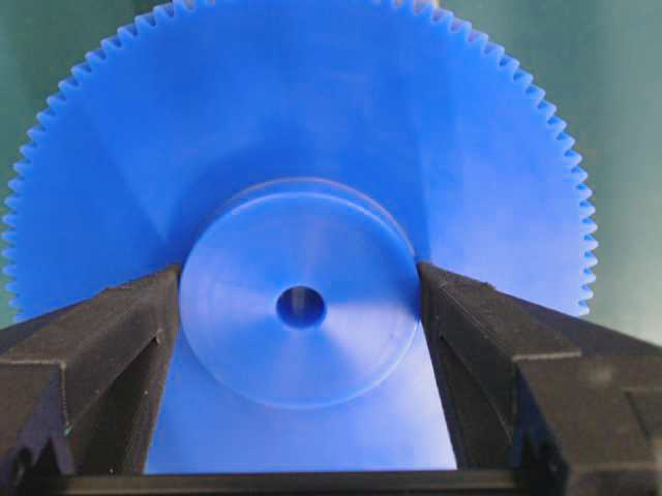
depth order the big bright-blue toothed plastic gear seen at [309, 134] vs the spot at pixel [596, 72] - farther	spot at pixel [596, 72]
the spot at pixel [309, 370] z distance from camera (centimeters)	17.1
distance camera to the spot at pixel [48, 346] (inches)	4.1
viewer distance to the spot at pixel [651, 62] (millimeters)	238
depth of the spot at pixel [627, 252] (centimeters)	26.4
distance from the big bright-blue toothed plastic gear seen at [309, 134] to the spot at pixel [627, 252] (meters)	0.161
